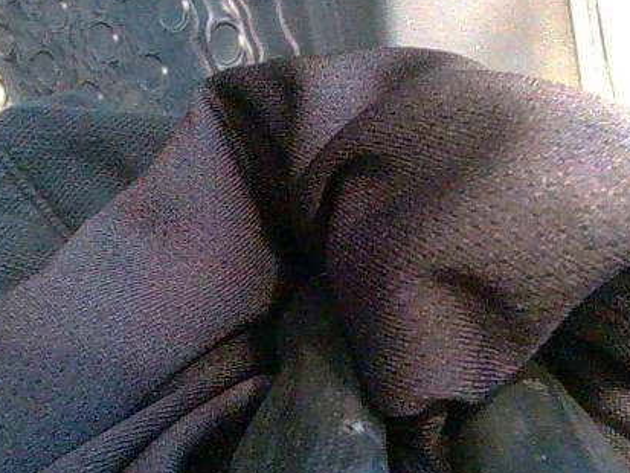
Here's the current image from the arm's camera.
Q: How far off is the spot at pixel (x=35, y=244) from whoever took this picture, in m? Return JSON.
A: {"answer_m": 0.10}
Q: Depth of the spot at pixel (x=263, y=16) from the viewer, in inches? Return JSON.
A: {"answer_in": 12}
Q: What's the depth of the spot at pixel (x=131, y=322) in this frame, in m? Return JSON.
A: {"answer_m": 0.08}
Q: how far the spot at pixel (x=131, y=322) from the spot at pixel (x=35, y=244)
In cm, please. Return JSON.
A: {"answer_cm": 3}
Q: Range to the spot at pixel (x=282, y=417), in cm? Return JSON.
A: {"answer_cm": 7}
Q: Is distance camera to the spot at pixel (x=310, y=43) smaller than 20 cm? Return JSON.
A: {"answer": false}
